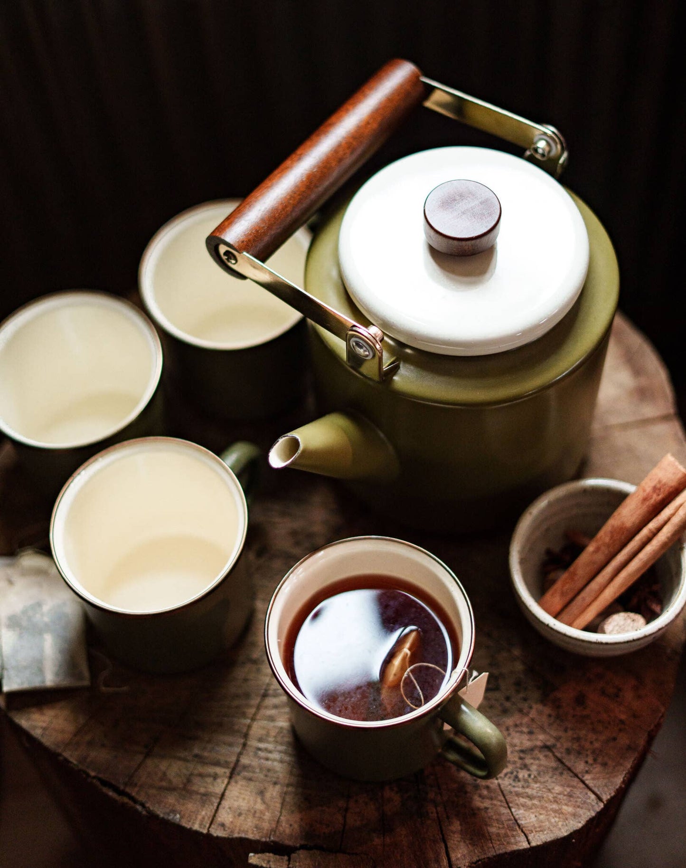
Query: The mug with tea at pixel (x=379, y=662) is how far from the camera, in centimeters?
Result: 55.9
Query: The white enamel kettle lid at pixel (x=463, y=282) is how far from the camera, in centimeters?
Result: 55.8
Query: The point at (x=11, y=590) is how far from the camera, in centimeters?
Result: 62.7
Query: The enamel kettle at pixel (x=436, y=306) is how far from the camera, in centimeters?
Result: 55.1
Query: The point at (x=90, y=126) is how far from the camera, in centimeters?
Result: 78.7
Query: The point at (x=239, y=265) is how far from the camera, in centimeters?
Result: 57.2
